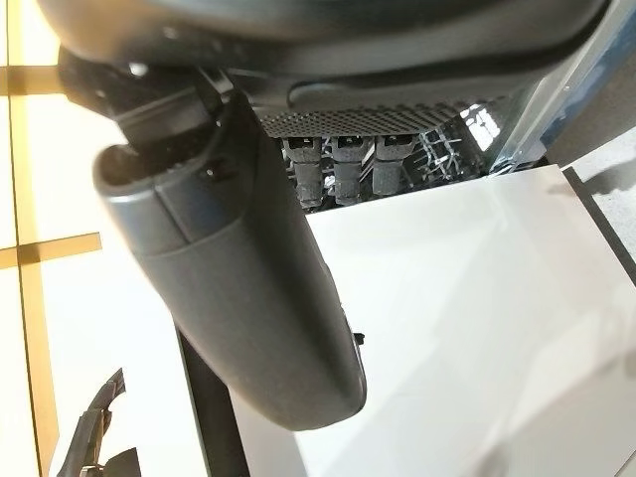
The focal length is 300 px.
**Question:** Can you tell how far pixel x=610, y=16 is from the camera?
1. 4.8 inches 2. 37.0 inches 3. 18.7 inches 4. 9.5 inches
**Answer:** 4. 9.5 inches

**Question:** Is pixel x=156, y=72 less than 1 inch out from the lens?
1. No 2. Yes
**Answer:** 1. No

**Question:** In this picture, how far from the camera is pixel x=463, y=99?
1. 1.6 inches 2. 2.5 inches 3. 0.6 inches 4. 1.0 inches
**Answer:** 2. 2.5 inches

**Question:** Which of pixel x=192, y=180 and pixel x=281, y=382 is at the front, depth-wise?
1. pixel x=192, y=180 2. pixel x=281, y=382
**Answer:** 1. pixel x=192, y=180

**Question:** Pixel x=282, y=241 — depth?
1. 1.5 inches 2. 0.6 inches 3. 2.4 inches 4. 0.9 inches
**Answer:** 3. 2.4 inches

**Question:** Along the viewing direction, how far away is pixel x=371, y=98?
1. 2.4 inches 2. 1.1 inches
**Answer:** 1. 2.4 inches

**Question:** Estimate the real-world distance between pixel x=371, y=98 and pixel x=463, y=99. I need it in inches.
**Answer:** 0.8 inches

